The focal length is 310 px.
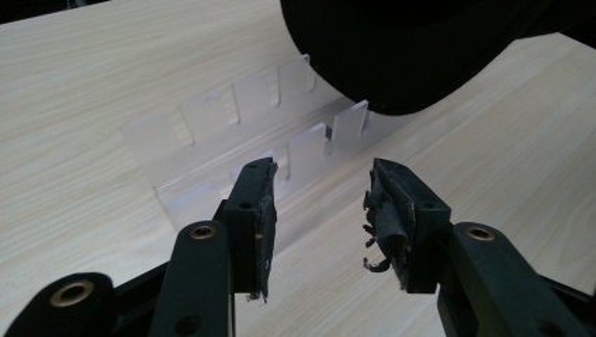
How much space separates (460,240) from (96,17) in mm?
478

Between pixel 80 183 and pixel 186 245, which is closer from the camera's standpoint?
pixel 186 245

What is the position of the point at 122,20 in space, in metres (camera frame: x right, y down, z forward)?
(-0.223, -0.189, 0.385)

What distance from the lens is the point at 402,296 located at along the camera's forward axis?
20.6 cm

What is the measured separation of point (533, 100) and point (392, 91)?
24.9 centimetres

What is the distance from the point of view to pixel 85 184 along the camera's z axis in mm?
239

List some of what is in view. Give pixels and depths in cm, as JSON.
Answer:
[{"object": "rack", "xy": [239, 132], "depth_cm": 25.7}]

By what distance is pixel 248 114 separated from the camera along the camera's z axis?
24.8 centimetres

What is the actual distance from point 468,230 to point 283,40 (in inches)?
14.32

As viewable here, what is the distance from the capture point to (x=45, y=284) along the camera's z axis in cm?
19.5

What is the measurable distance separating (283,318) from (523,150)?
0.901 feet

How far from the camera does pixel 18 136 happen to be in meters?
0.26

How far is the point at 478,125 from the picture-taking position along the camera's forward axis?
1.023ft

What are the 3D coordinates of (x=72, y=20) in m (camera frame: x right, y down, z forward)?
(-0.281, -0.185, 0.376)

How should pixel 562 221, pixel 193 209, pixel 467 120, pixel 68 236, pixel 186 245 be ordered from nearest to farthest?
pixel 186 245
pixel 193 209
pixel 68 236
pixel 562 221
pixel 467 120

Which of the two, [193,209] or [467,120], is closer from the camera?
[193,209]

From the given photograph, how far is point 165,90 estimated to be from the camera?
0.31 meters

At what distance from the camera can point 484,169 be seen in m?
0.28
